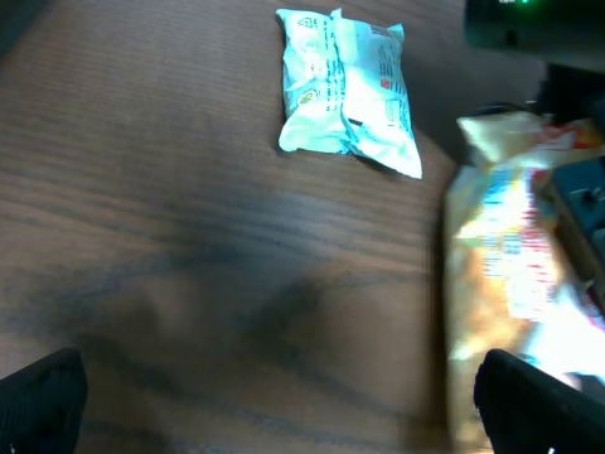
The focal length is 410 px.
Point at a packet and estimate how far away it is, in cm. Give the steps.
Location: (345, 100)
Edge pixels: (283, 93), (405, 92)
Size in pixels = sqrt((405 - 283)**2 + (93 - 92)**2) = 122 px
Actual size ~ 7.3 cm
Depth = focal length * actual size / size in pixels = 410 * 7.3 / 122 = 24.5 cm
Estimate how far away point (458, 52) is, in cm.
29.7
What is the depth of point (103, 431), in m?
0.162
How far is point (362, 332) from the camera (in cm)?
20.1
